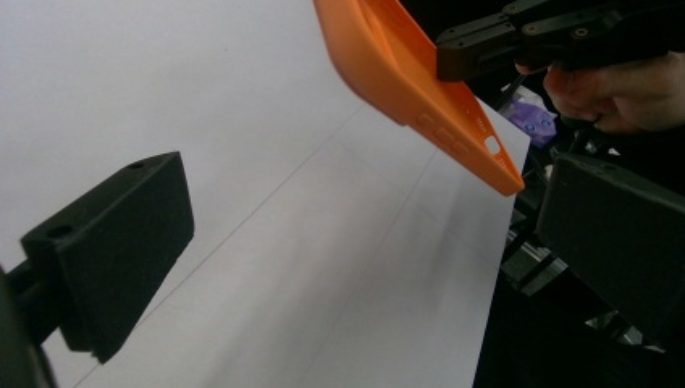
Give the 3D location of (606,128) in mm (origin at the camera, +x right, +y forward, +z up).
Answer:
(183, 241, 46)

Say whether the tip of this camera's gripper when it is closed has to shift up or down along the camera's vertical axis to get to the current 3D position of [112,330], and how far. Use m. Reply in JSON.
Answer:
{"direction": "down", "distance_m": 0.029}

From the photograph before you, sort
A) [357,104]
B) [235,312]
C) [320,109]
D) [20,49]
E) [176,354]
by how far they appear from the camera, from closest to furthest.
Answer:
1. [176,354]
2. [235,312]
3. [20,49]
4. [320,109]
5. [357,104]

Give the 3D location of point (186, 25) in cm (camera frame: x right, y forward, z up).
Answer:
(-14.8, 33.1, 16.1)

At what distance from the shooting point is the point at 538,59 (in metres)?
0.187

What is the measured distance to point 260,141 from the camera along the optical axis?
0.957 ft

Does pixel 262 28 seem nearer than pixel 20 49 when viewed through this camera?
No

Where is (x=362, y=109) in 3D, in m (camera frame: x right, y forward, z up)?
(0.021, 0.373, 0.091)

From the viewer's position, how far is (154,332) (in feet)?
0.621

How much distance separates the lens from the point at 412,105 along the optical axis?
105 millimetres

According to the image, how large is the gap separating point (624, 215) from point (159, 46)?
1.129 ft

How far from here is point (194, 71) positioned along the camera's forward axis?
30.3cm

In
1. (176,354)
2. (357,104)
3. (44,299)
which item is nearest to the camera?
(44,299)

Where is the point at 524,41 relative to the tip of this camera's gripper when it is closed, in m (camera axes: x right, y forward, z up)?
(0.091, 0.076, 0.076)

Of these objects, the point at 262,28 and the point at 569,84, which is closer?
the point at 569,84

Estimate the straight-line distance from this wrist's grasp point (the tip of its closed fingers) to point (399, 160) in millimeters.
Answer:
253

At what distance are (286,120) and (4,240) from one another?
0.206 metres

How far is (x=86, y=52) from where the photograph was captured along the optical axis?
26.7 cm

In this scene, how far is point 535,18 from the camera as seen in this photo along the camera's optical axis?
19.5 centimetres

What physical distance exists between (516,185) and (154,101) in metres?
0.260

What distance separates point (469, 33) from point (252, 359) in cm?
21.9

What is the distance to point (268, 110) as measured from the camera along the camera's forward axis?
31.5cm

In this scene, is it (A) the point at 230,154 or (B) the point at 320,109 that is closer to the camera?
(A) the point at 230,154

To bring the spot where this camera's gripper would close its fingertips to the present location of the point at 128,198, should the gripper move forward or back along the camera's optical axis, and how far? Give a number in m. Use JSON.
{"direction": "back", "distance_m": 0.042}

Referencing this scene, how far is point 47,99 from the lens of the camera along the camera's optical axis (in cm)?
23.4

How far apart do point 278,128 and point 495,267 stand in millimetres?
237

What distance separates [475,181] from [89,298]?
38.4 centimetres
